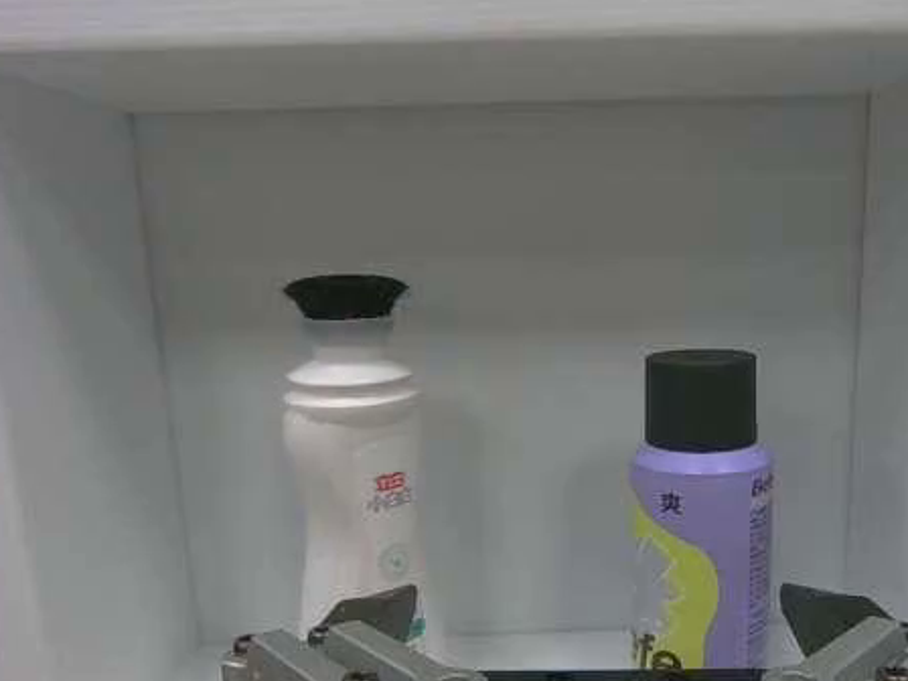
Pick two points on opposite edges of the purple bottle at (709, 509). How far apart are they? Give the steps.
True size: about 4.1 cm
Edge pixels: (635, 509), (771, 509)
Size in the image = 771 - 635 = 136 px
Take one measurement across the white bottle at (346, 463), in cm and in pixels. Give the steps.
True size: about 3.6 cm
Edge pixels: (294, 467), (416, 460)
Size in the image = sqrt((416 - 294)^2 + (467 - 460)^2) = 122 px
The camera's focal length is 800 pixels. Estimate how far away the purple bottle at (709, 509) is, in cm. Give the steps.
Distance = focal length * true size / size in the image = 800 * 4.1 / 136 = 24.1 cm
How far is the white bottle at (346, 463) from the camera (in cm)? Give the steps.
Distance = focal length * true size / size in the image = 800 * 3.6 / 122 = 23.6 cm
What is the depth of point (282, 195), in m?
0.289
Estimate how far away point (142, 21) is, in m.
0.199
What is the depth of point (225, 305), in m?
0.298
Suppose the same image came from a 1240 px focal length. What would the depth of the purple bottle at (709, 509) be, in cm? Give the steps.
Distance = focal length * true size / size in the image = 1240 * 4.1 / 136 = 37.4 cm
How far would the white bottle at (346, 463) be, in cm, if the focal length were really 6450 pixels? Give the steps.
Distance = focal length * true size / size in the image = 6450 * 3.6 / 122 = 190.3 cm
